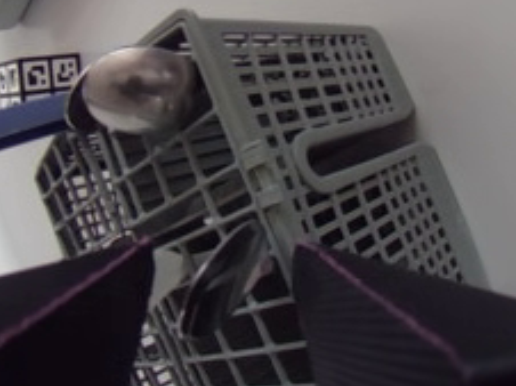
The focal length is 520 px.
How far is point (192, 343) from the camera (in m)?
0.179
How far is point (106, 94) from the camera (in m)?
0.151
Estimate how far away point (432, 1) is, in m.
0.217
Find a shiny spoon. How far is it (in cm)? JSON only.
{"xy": [129, 92], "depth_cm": 15.1}
